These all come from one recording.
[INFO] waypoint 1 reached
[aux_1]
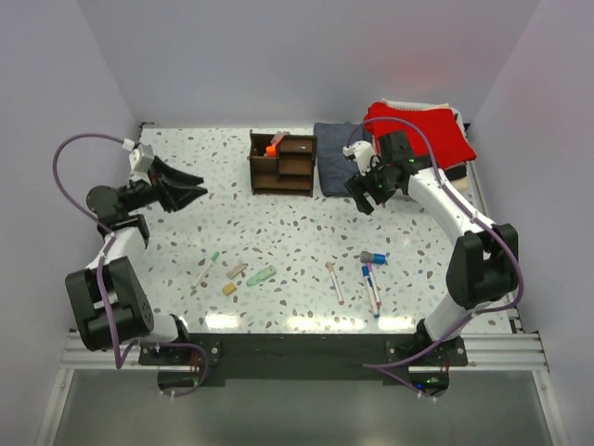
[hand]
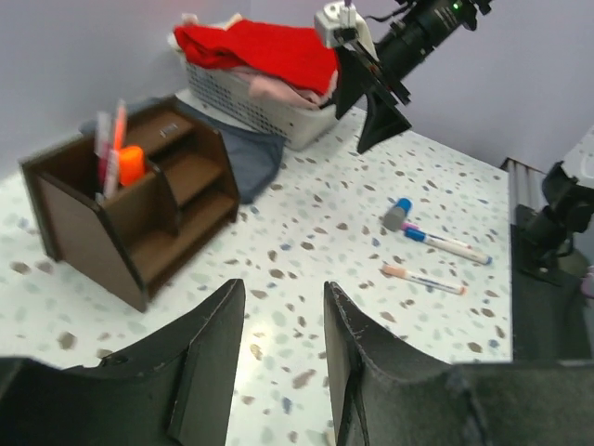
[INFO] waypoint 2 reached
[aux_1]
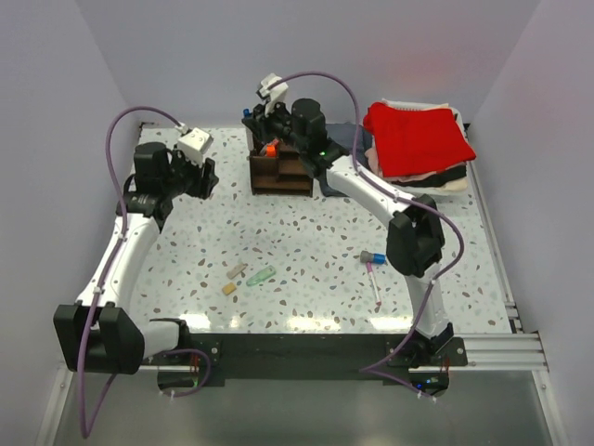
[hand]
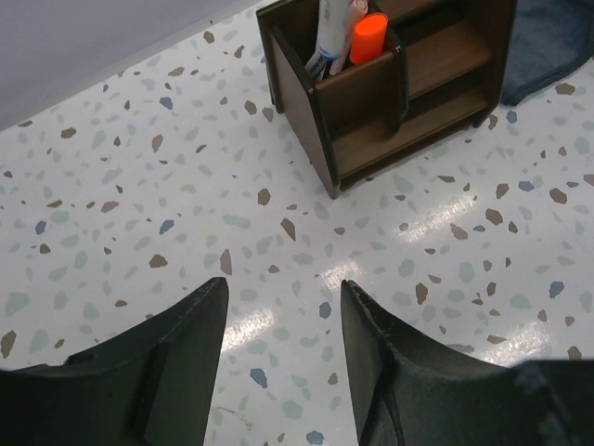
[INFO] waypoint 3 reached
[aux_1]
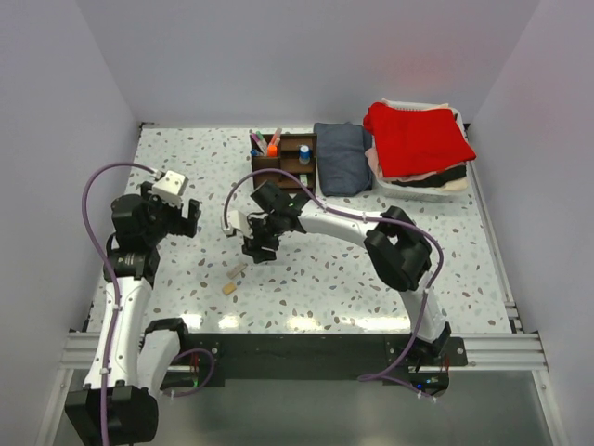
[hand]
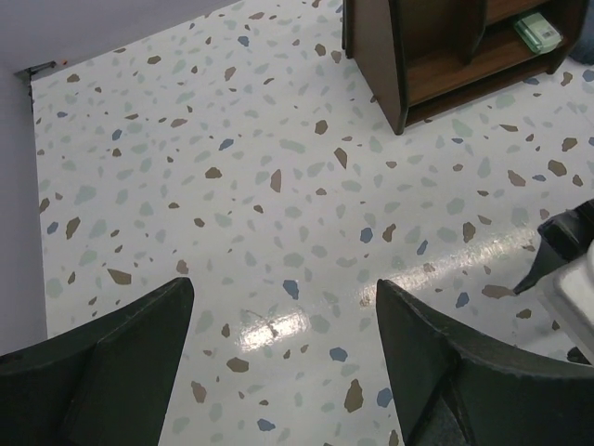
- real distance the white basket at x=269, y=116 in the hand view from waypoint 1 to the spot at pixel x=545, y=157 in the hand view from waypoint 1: 66.3 cm
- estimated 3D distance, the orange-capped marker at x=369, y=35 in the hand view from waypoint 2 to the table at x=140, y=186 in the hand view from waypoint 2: 28.9 cm
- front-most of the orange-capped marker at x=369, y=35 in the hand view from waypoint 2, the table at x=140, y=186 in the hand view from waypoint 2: the orange-capped marker
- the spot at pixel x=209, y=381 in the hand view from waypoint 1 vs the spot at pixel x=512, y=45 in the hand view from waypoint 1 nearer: the spot at pixel x=209, y=381 in the hand view from waypoint 1
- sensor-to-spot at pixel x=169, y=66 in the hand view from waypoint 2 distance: 44.6 cm
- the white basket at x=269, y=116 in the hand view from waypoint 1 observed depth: 65.3 cm
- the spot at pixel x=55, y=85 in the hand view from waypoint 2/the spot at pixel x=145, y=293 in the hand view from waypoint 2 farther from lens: the spot at pixel x=55, y=85 in the hand view from waypoint 2
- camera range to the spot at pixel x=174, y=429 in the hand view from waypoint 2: 8.5 cm
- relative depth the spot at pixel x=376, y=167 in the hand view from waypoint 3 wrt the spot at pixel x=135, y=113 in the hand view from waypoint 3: -7.3 cm
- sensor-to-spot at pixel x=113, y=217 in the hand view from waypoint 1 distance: 34.7 cm
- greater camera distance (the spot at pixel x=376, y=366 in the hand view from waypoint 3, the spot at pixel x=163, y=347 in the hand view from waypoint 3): the spot at pixel x=376, y=366 in the hand view from waypoint 3
